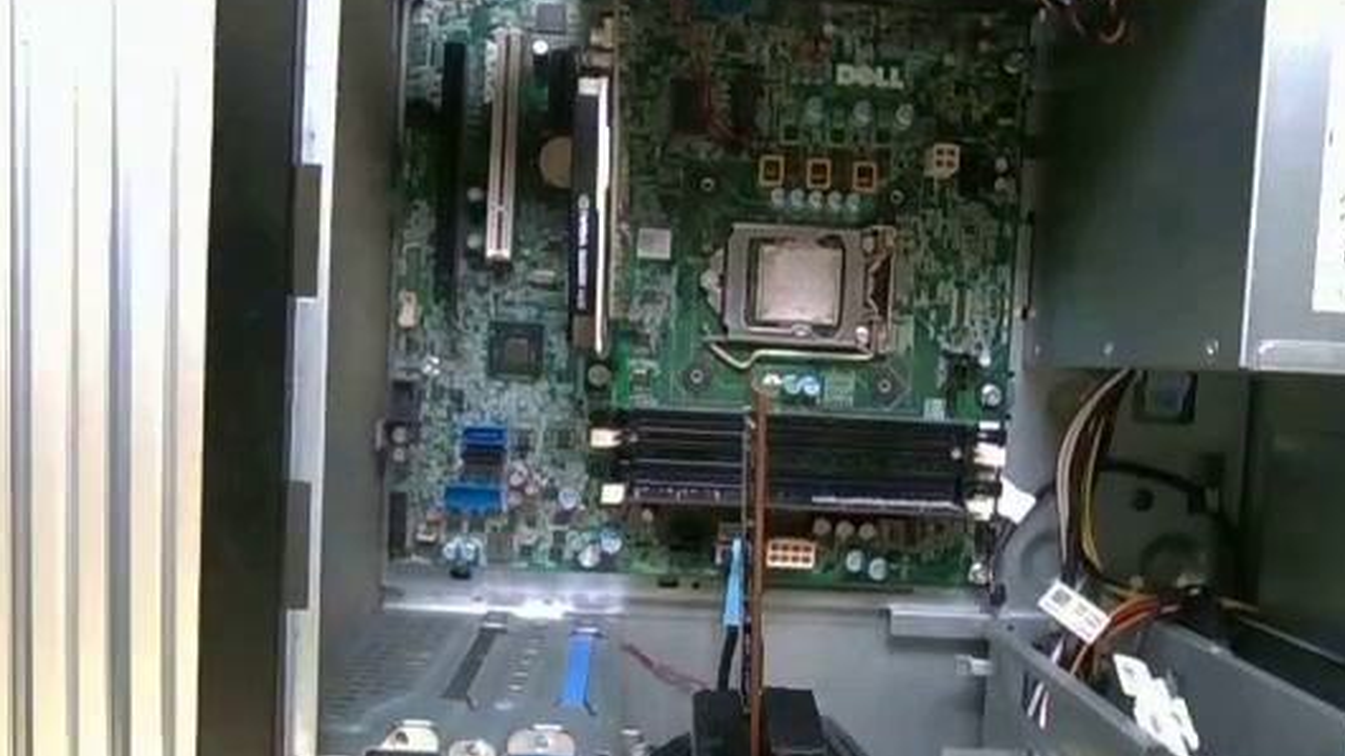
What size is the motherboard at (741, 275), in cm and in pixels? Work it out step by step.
Real size ~ 24.5 cm
Edges: (396, 257), (1014, 290)
Size in pixels = sqrt((1014 - 396)**2 + (290 - 257)**2) = 619 px
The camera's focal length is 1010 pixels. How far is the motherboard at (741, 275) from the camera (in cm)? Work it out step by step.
Distance = focal length * real size / size in pixels = 1010 * 24.5 / 619 = 40.0 cm
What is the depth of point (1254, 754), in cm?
30.3
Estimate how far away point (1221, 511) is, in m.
0.418
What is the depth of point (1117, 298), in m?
0.332
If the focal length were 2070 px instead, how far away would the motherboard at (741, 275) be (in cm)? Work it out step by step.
Distance = focal length * real size / size in pixels = 2070 * 24.5 / 619 = 81.9 cm
